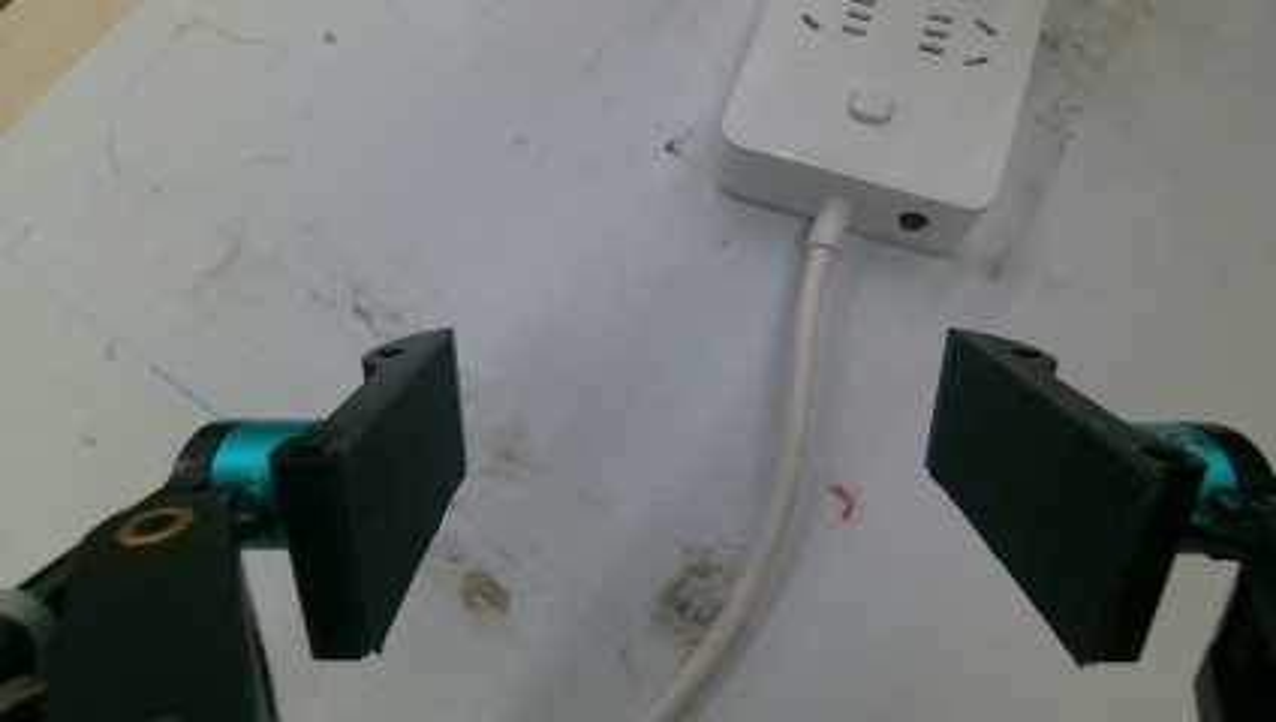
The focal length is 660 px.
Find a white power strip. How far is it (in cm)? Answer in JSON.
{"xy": [880, 85], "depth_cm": 20.6}
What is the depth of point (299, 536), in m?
0.072
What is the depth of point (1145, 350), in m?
0.204
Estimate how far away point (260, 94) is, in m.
0.265
